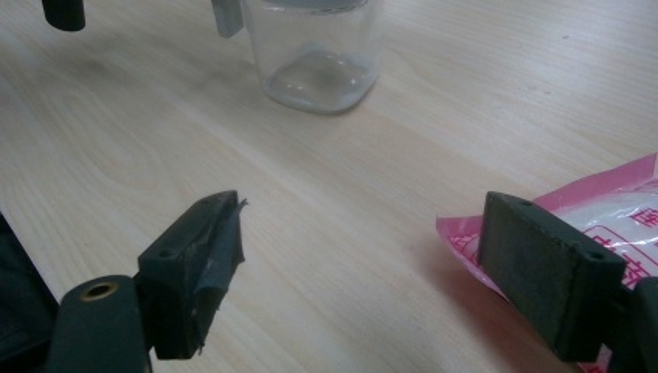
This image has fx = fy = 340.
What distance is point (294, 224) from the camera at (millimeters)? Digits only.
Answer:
169
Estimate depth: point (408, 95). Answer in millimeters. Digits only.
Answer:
228
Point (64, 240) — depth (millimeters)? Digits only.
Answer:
167
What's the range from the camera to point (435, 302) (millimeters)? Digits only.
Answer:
143
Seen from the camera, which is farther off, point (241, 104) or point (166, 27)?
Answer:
point (166, 27)
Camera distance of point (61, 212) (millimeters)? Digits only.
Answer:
177
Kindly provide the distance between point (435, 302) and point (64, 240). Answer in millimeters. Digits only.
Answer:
180
